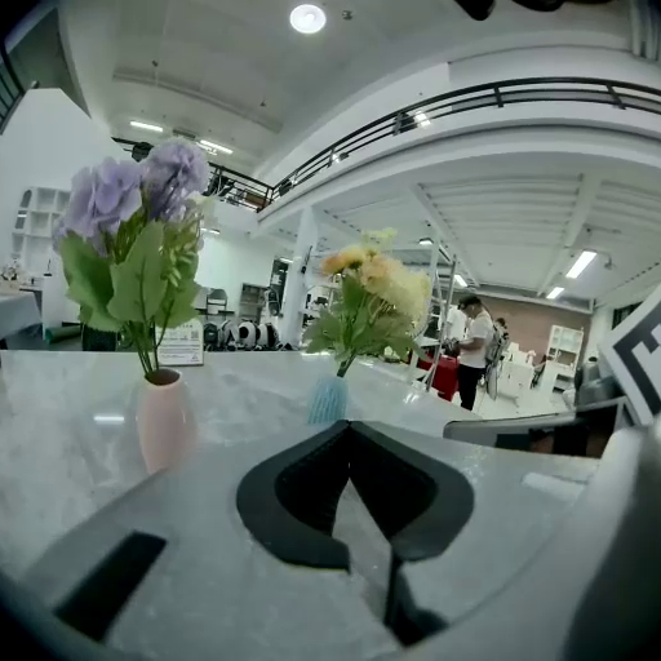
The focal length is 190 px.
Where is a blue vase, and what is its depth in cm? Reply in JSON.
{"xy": [329, 395], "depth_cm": 21.7}
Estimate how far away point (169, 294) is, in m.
0.119
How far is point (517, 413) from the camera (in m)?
2.651
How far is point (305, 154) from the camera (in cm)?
430.7
